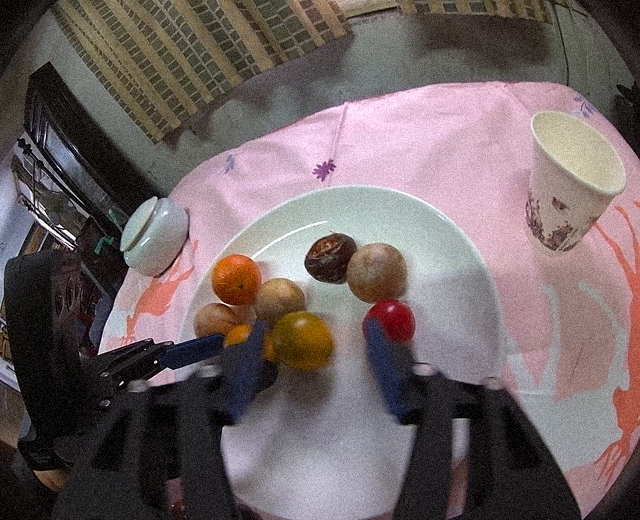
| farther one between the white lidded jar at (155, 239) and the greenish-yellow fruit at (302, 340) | The white lidded jar |
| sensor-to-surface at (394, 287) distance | 150 millimetres |
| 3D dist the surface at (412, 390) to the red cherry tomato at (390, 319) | 60 millimetres |
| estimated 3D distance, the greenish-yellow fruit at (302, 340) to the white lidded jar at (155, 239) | 303 millimetres |
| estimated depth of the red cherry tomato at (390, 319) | 131 millimetres |
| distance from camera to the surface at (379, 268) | 149 millimetres |
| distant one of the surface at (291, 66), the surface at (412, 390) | The surface at (291, 66) |
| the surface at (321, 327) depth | 147 millimetres |
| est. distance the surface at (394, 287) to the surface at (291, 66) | 818 millimetres |
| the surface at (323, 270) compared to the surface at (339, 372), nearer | The surface at (339, 372) |
